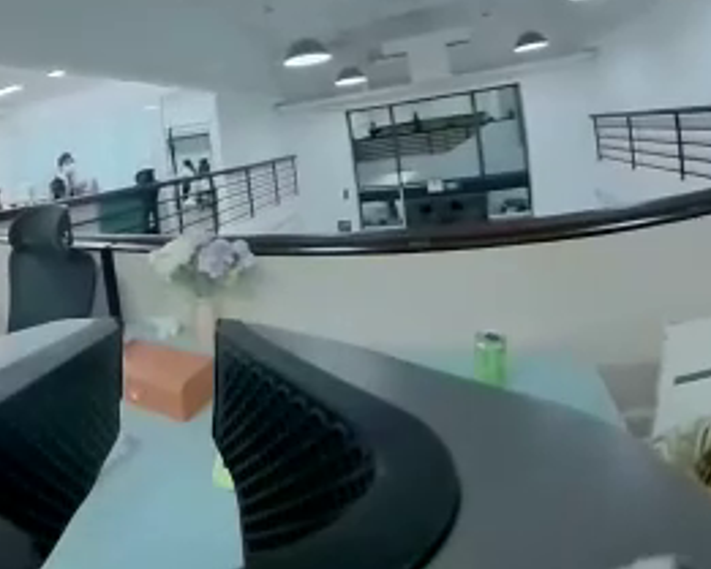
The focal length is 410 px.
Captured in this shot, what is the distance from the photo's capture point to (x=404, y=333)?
1.08 metres

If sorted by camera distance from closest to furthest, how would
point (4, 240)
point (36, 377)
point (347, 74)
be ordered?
point (36, 377), point (4, 240), point (347, 74)

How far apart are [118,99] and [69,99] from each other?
2.730 ft

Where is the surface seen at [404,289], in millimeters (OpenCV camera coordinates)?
(113, 13, 1048)

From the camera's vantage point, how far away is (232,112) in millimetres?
5656

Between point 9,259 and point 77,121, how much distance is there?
4898 mm

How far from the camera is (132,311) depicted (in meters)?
1.21

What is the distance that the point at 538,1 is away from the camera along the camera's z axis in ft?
18.94

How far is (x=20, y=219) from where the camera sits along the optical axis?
3.499 ft

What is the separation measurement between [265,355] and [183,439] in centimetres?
76.4

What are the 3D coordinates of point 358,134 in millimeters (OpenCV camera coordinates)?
(156, -2596, 7275)

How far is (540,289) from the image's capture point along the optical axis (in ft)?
3.30

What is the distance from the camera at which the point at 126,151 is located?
16.083 feet

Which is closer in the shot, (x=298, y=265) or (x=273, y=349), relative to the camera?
(x=273, y=349)

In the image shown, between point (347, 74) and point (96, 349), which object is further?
point (347, 74)

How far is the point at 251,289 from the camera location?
111.1 cm

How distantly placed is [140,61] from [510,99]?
5970mm
